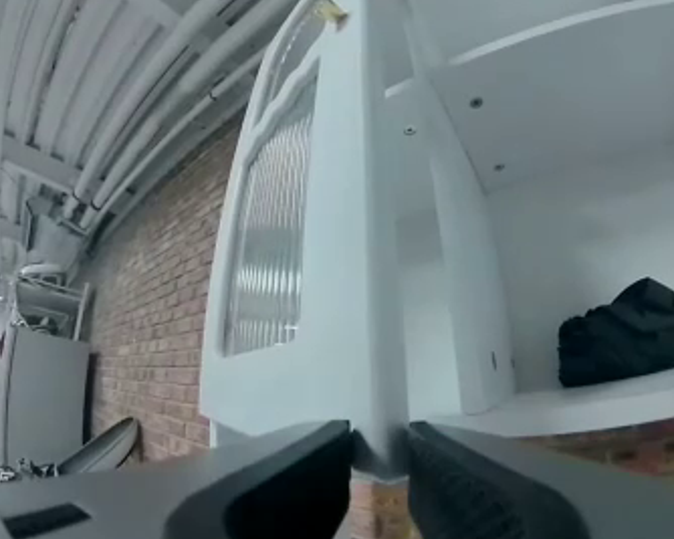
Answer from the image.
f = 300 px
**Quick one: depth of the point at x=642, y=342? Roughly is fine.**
roughly 21cm

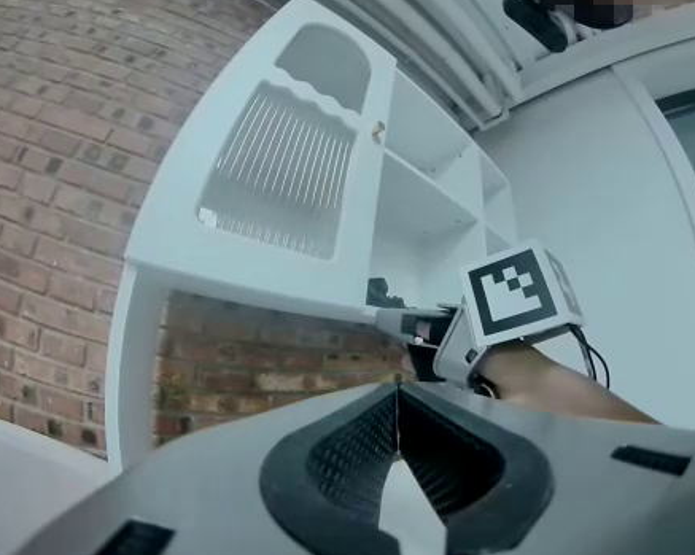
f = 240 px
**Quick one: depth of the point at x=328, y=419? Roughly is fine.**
roughly 8cm

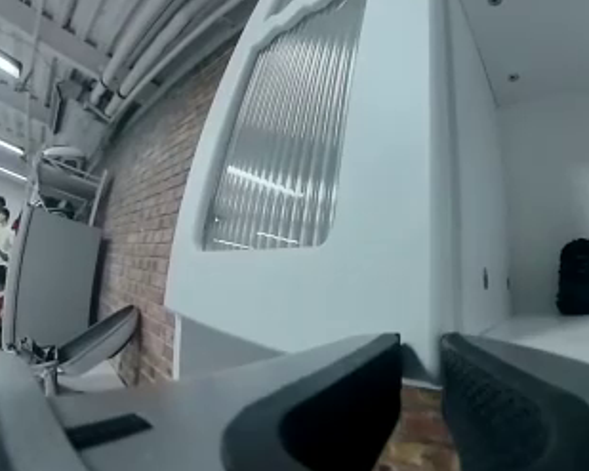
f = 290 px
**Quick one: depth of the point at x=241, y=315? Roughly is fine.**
roughly 20cm

